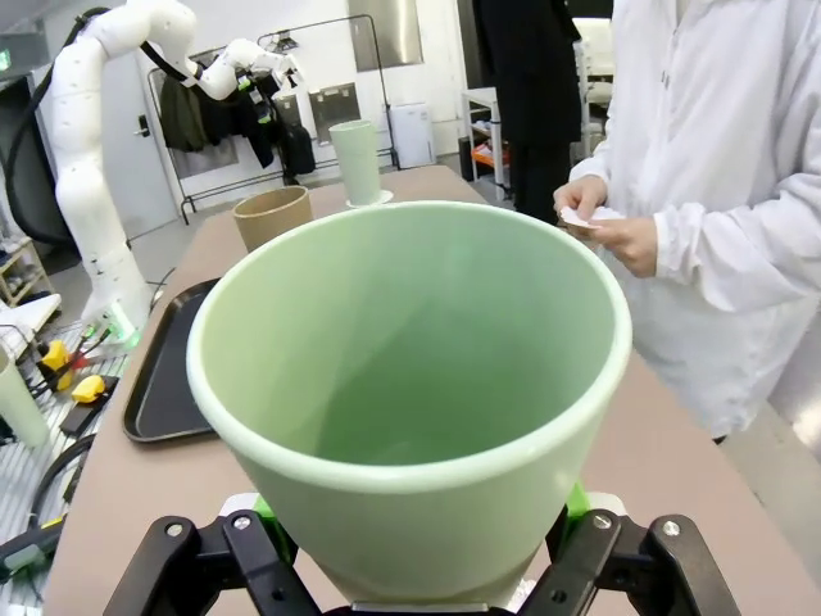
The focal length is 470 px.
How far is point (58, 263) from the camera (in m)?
3.791
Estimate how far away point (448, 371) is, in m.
0.137
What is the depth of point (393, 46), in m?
3.621
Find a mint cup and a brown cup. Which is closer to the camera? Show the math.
Mint cup: pixel (406, 366), depth ≈ 13.7 cm
Brown cup: pixel (266, 214), depth ≈ 44.5 cm
Compare the depths: 13.7 < 44.5
Closer to the camera: mint cup
